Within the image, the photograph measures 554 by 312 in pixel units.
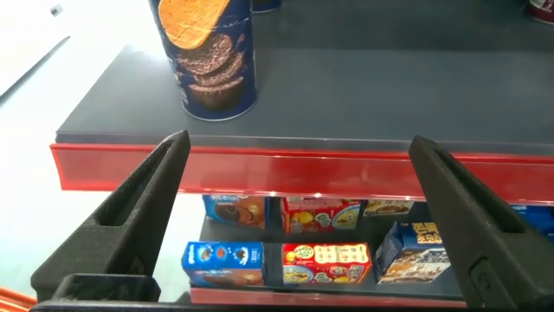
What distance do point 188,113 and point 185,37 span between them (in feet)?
0.233

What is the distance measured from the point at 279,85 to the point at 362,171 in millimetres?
110

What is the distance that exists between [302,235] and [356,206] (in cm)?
12.5

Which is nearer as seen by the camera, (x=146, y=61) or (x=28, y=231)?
(x=146, y=61)

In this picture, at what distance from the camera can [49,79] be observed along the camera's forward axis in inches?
77.62

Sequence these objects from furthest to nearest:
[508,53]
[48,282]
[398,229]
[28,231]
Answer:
[28,231] → [398,229] → [508,53] → [48,282]

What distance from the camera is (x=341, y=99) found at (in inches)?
9.68

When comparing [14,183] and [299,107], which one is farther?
[14,183]

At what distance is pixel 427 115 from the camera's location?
0.231 metres

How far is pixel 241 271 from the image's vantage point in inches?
18.54

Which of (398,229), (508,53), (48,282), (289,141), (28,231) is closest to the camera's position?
(48,282)

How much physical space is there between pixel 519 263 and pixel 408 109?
0.610 ft

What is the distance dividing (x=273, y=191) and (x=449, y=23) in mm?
306

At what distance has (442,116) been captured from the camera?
0.230 meters

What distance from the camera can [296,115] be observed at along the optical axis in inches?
9.14

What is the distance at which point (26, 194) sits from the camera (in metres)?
1.335

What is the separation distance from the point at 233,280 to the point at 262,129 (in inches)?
14.26

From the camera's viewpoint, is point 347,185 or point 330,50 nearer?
point 347,185

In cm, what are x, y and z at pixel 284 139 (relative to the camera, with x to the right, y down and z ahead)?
(0.6, -1.5, 21.6)

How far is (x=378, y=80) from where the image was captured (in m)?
0.263

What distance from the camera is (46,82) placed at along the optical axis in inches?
76.43

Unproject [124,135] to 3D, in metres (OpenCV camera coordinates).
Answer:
(-0.121, -0.019, 0.224)

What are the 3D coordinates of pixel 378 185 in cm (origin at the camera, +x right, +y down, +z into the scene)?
(8.0, 2.0, 22.0)
